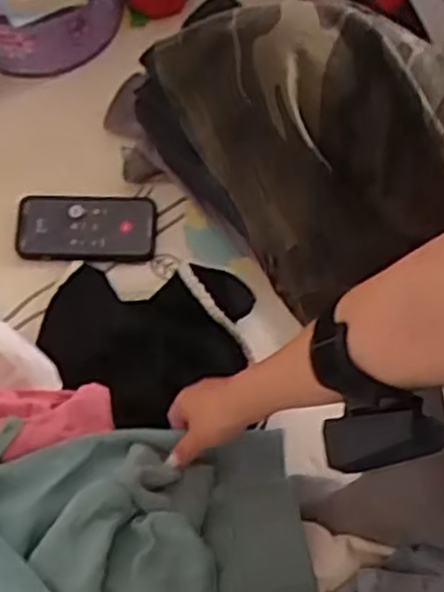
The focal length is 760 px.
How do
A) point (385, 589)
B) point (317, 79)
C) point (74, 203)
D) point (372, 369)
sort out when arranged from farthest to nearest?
point (74, 203)
point (385, 589)
point (317, 79)
point (372, 369)

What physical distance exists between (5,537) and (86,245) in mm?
352

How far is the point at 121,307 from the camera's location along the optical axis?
795 millimetres

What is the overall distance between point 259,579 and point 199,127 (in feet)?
1.160

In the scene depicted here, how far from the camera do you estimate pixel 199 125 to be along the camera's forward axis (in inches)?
20.12

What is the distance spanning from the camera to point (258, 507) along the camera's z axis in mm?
614

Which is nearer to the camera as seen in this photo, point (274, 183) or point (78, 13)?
point (274, 183)

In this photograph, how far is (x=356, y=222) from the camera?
45.9 centimetres

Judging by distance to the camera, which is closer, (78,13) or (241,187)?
(241,187)

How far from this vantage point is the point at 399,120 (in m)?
0.437

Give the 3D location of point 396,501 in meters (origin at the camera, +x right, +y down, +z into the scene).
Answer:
(0.152, 0.178, 0.637)

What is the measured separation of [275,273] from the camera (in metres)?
0.524

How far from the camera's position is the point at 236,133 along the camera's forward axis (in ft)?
1.556

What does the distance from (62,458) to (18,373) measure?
12.8cm

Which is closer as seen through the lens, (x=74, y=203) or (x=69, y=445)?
(x=69, y=445)

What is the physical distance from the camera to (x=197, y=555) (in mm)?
599

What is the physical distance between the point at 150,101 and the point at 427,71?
445 mm

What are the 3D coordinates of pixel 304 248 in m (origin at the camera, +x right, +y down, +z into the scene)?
(0.053, -0.030, 0.489)

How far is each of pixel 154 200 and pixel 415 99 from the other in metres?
0.464

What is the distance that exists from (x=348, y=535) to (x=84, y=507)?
0.231 metres

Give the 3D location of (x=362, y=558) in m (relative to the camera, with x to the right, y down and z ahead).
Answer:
(0.123, 0.228, 0.633)

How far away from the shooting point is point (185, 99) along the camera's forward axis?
1.679ft

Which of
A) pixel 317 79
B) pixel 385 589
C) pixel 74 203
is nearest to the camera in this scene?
pixel 317 79
